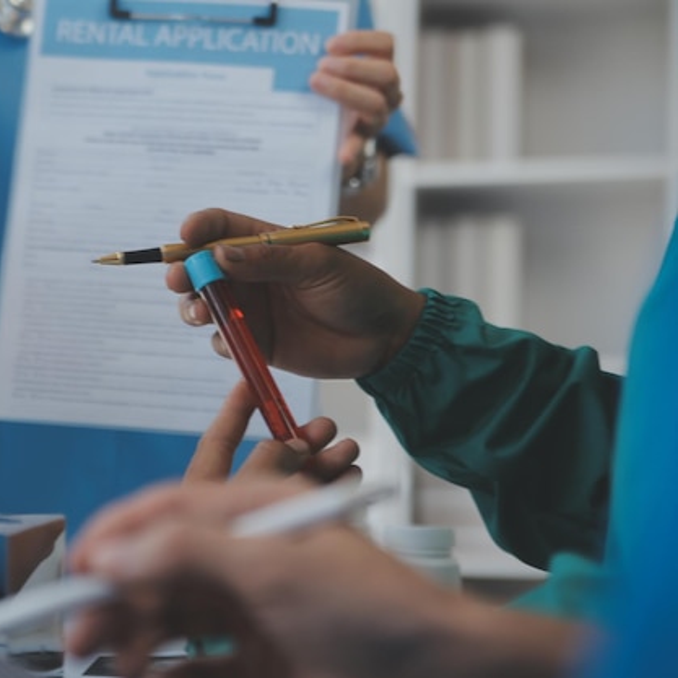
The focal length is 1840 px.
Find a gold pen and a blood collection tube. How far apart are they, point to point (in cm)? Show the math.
Gold pen: pixel (282, 236), depth ≈ 95.9 cm
Blood collection tube: pixel (241, 343), depth ≈ 92.9 cm
Offset in the image plane ≈ 6.0 cm
Depth offset = 95.9 − 92.9 = 3.0 cm
Straight-line distance = √(offset in the image plane² + depth offset²) = √(6.0² + 3.0²) = 6.7 cm
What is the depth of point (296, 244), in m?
0.960
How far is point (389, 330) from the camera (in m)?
1.011
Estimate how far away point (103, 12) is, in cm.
122.2
